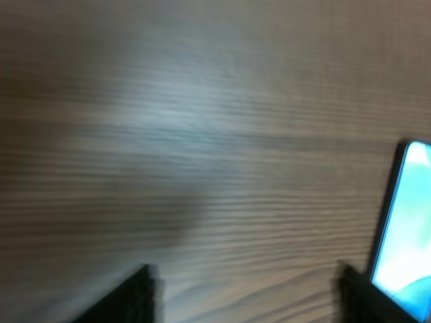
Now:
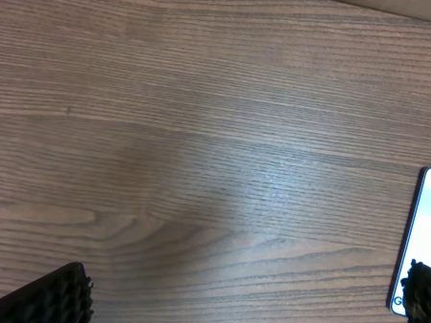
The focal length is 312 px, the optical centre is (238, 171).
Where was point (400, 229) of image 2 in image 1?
[371, 232]
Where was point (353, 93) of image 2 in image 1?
[310, 23]
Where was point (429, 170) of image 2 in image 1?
[411, 145]
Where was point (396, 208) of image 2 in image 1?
[366, 204]
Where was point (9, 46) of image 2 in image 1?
out of view
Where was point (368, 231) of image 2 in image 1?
[331, 243]
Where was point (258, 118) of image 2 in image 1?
[142, 77]
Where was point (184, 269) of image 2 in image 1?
out of view
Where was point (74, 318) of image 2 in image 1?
on the gripper
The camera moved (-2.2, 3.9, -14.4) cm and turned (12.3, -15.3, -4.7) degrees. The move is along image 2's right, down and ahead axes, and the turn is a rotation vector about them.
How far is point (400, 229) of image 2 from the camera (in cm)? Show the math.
In image 1: (371, 232)
Lens distortion: small
With the camera's turn undone = (371, 232) rotated by (-12.3, 15.3, 4.7) degrees = (492, 343)
Shift in y = 343 − 229 = 114 px
Pixels from centre = 343 − 171 = 172 px
Depth = (focal length × move down − pixels from centre × move ahead) / shift = (312 × 3.9 − 172 × (-14.4)) / 114 = (1216.8 − (-2476.8)) / 114 = 3693.6 / 114 = 32.4 cm
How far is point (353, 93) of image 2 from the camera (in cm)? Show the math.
In image 1: (310, 23)
Lens distortion: small
With the camera's turn undone = (310, 23) rotated by (-12.3, 15.3, 4.7) degrees = (407, 98)
Shift in x = 407 − 353 = 54 px
Pixels from centre = 407 − 238 = 169 px
Depth = (focal length × move right − pixels from centre × move ahead) / shift = (312 × (-2.2) − 169 × (-14.4)) / 54 = (-686.4 − (-2433.6)) / 54 = 1747.2 / 54 = 32.4 cm
